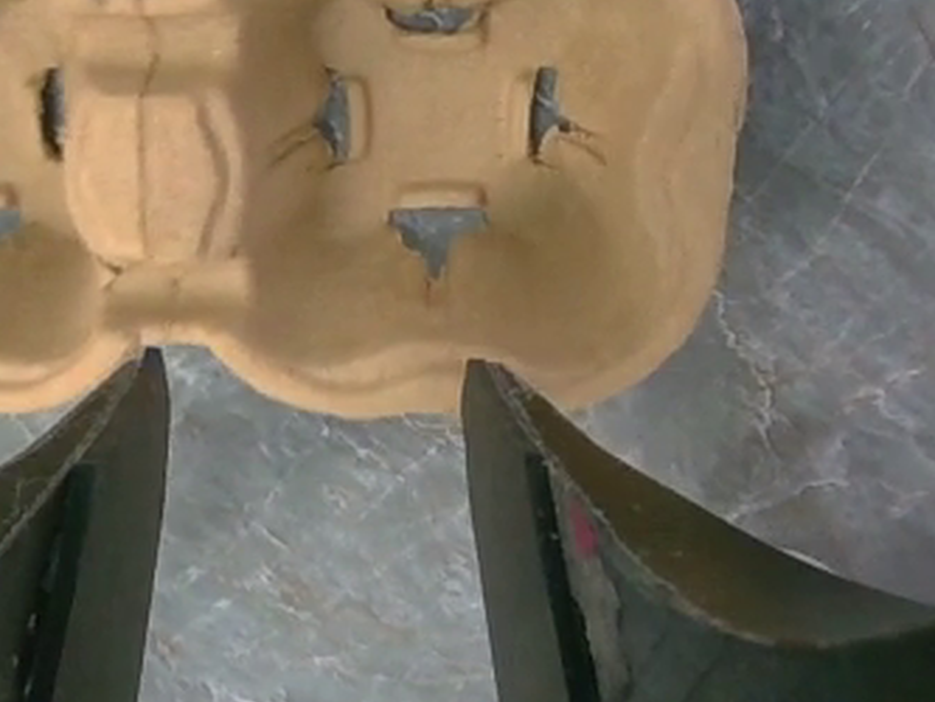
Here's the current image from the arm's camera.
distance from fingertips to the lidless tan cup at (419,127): 10.6 centimetres
